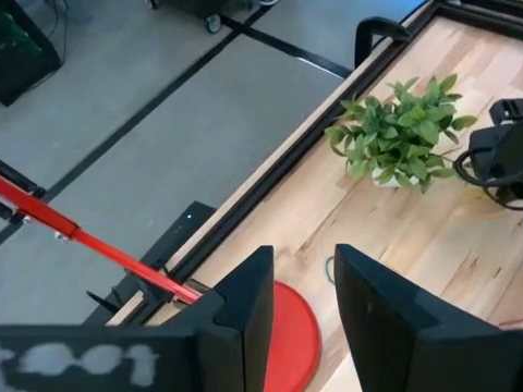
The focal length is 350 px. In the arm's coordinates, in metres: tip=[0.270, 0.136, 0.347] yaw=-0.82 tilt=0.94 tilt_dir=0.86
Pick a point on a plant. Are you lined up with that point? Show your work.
Plant: at (385, 136)
Spot straight below the gripper: (331, 386)
Gap right in the picture ≈ 0.085 m
Gap up in the picture ≈ 0.239 m
Picture right, in the arm's axes = (cos(yaw), sin(yaw)) = (cos(-0.82), sin(-0.82)) = (0.682, -0.731)
Picture up, in the arm's axes = (-sin(yaw), cos(yaw)) = (0.731, 0.682)
Move = gap right × picture right + gap up × picture up = 0.085 × (0.682, -0.731) + 0.239 × (0.731, 0.682) = (0.233, 0.101) m
New position = tip + move = (0.270, 0.136) + (0.233, 0.101) = (0.503, 0.237) m
Length of the move = √(0.233² + 0.101²) = 0.254 m
Lined up (within 0.02 m)? 0.254 ≥ 0.02, so no
